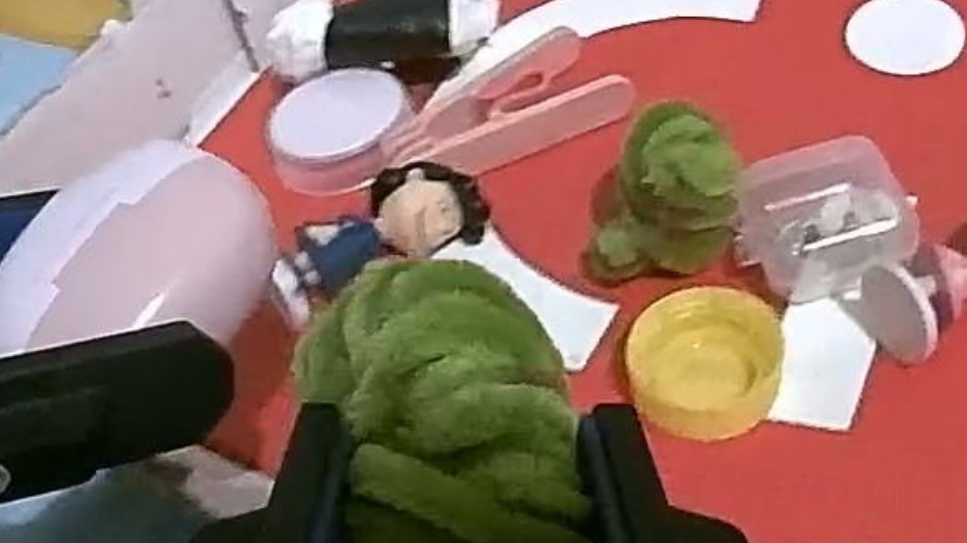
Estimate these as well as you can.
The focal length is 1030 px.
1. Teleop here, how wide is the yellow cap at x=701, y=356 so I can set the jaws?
3.0 centimetres
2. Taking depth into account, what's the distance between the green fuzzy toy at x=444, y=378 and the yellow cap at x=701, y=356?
9.3 centimetres
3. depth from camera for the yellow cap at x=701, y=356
19.1 centimetres
